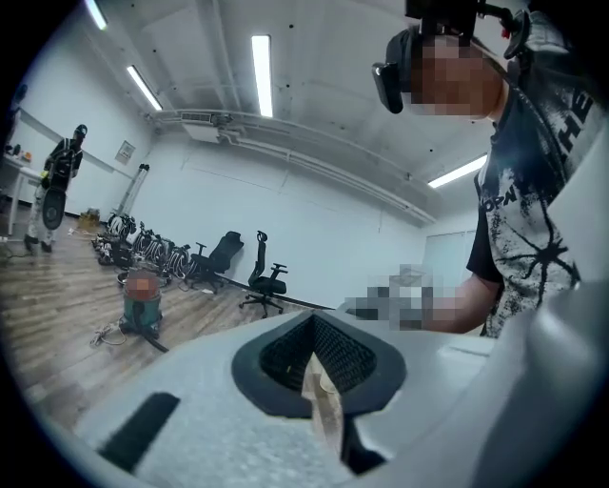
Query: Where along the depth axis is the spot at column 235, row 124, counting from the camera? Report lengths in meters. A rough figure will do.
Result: about 2.29 m
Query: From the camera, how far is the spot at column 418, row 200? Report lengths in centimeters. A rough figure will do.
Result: about 323 cm
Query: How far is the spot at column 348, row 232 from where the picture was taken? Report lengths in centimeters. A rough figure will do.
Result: about 311 cm
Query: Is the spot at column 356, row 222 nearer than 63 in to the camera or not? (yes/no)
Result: no
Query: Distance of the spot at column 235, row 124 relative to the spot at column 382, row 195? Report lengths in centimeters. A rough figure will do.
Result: about 345 cm
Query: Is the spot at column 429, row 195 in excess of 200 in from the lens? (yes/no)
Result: no
